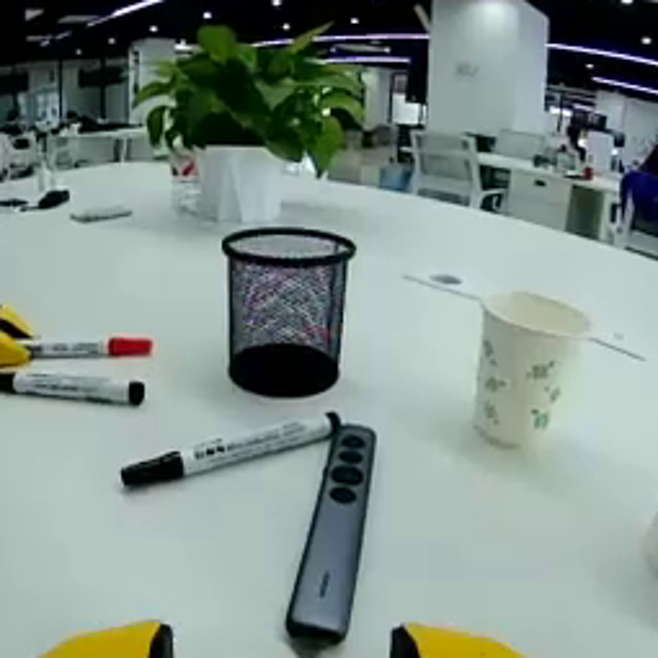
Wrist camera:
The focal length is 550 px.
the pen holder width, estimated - 2.9 inches
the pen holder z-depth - 13.0 inches
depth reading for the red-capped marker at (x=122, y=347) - 16.5 inches
